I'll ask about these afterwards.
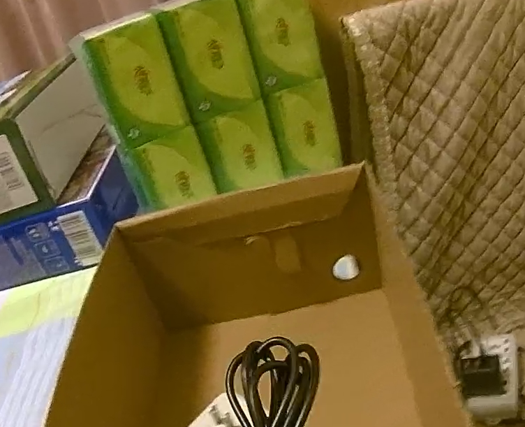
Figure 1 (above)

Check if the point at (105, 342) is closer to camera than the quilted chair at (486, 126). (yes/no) Yes
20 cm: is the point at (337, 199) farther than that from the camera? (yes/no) Yes
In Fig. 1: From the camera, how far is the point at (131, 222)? Roughly 42.2 cm
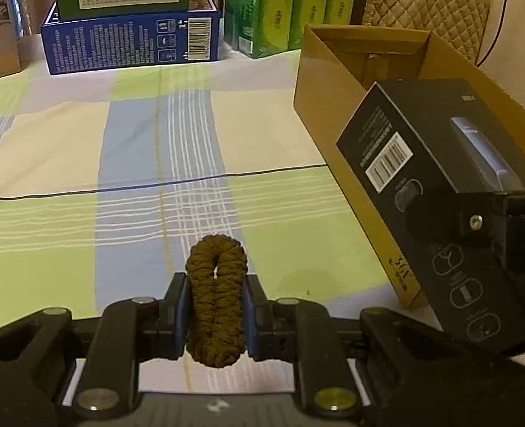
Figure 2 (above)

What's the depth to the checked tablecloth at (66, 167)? Roughly 43.4 cm
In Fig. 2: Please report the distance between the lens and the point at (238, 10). Roughly 61.6 cm
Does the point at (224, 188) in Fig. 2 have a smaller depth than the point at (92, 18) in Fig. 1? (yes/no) Yes
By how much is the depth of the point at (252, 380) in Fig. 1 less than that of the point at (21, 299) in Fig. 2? 17.1 cm
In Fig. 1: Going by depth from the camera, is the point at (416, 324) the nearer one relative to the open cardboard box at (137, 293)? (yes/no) Yes
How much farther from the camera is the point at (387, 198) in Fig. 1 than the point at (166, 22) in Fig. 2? 15.0 cm
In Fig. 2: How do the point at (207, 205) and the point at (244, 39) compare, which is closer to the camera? The point at (207, 205)
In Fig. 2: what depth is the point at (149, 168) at Roughly 45.1 cm
